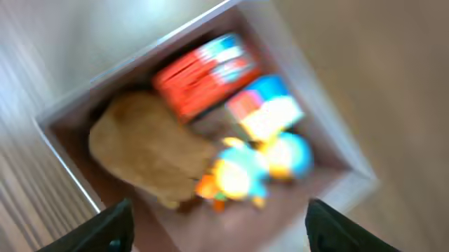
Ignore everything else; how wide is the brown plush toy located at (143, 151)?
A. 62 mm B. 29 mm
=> A. 62 mm
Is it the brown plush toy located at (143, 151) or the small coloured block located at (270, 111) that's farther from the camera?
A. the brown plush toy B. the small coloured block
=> B. the small coloured block
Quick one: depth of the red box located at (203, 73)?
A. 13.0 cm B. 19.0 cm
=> B. 19.0 cm
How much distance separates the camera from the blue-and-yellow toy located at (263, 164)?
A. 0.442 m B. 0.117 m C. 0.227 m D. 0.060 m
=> C. 0.227 m
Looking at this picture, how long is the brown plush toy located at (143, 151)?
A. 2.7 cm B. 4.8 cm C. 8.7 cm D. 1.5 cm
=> C. 8.7 cm
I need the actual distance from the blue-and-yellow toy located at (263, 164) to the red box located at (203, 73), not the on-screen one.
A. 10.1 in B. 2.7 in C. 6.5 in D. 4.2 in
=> D. 4.2 in
